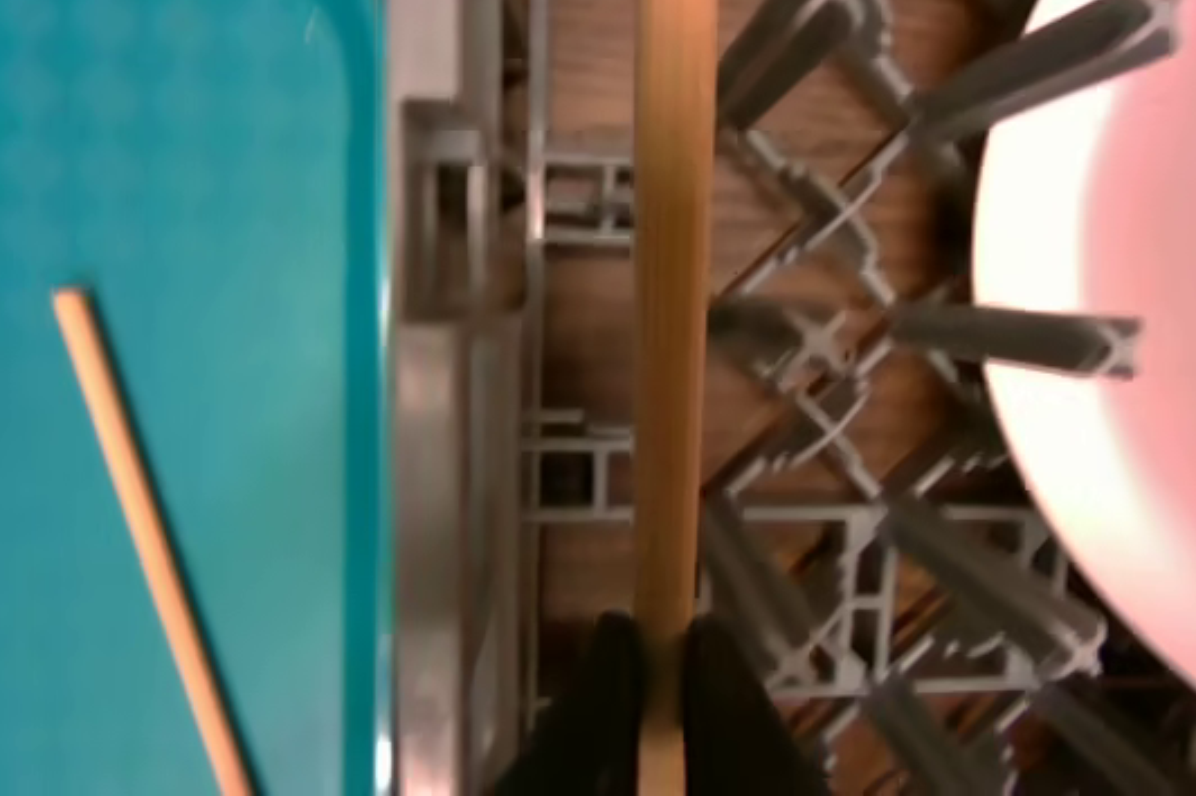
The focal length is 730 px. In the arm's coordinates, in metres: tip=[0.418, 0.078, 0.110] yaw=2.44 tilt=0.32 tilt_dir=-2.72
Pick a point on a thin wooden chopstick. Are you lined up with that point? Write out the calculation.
Thin wooden chopstick: at (68, 300)
Going straight down, the gripper lands at: (608, 472)
Offset right in the picture ≈ -0.133 m
Offset up in the picture ≈ 0.044 m
Picture right, in the arm's axes = (cos(yaw), sin(yaw)) = (cos(2.44), sin(2.44)) = (-0.764, 0.645)
Picture up, in the arm's axes = (-sin(yaw), cos(yaw)) = (-0.645, -0.764)
Move = offset right × picture right + offset up × picture up = -0.133 × (-0.764, 0.645) + 0.044 × (-0.645, -0.764) = (0.073, -0.119) m
Target = tip + move = (0.418, 0.078) + (0.073, -0.119) = (0.491, -0.041) m
Length of the move = √(0.073² + (-0.119)²) = 0.140 m
Lined up (within 0.02 m)? 0.140 ≥ 0.02, so no
